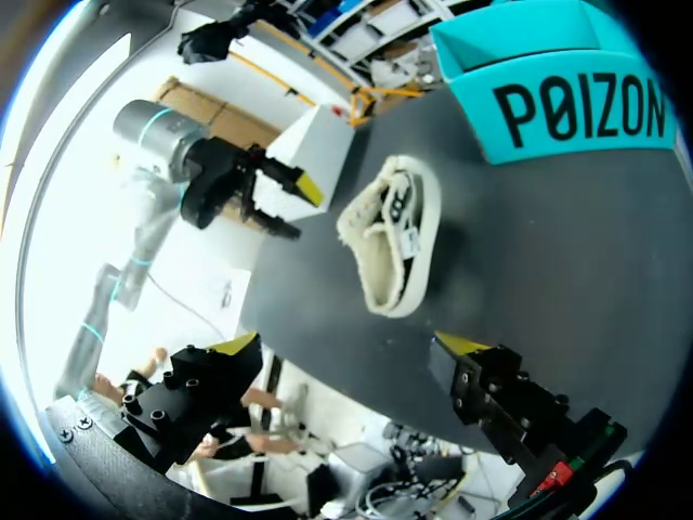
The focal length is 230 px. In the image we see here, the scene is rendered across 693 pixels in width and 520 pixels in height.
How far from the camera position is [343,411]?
1.154 metres

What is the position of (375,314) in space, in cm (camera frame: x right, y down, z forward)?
(4.4, 9.0, 34.8)

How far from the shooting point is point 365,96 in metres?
1.929

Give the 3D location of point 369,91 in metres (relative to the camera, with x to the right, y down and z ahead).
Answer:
(0.246, -1.786, 2.014)

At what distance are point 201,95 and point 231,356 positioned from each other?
6.521 feet

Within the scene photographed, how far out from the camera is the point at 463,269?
10.56 inches

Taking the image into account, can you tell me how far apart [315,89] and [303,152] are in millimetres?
1924

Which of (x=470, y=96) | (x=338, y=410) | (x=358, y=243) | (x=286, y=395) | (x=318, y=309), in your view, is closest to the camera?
(x=470, y=96)

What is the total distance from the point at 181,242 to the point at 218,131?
2.702 ft

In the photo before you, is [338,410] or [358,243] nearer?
[358,243]

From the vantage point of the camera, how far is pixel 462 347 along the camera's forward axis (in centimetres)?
8.5

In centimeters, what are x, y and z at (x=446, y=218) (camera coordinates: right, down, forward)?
(14.6, -5.7, 31.3)

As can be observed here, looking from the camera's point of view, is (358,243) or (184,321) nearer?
(358,243)

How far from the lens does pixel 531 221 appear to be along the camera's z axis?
214mm

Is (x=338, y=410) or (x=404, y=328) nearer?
(x=404, y=328)

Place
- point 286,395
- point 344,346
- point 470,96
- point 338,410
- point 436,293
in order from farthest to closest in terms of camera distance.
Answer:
point 286,395
point 338,410
point 344,346
point 436,293
point 470,96

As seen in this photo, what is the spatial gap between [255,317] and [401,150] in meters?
0.636

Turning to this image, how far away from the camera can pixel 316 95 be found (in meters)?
1.902

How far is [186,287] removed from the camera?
1.268 m

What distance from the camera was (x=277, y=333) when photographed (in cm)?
54.3

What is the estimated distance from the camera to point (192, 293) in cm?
129.2

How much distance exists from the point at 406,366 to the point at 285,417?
169.6 centimetres

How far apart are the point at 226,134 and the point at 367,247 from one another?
160.7 cm
